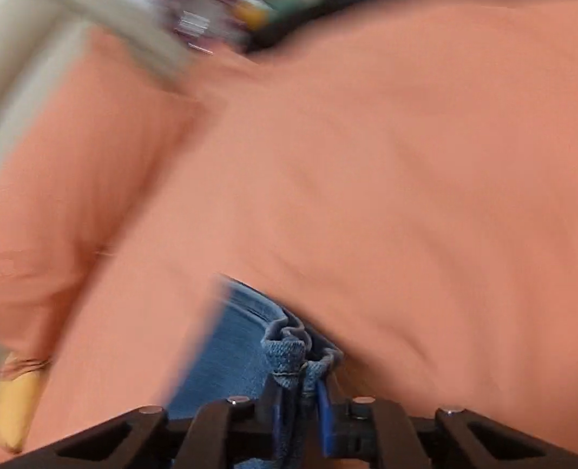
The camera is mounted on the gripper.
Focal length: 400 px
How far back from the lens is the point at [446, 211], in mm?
Around 225 millimeters.
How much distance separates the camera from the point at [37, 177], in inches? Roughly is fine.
Around 26 inches.
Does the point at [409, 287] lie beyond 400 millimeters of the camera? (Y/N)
N.
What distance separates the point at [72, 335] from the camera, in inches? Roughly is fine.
Around 23 inches.
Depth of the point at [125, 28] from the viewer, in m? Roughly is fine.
Around 0.89 meters.
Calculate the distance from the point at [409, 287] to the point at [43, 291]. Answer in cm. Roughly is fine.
Around 68 centimeters.
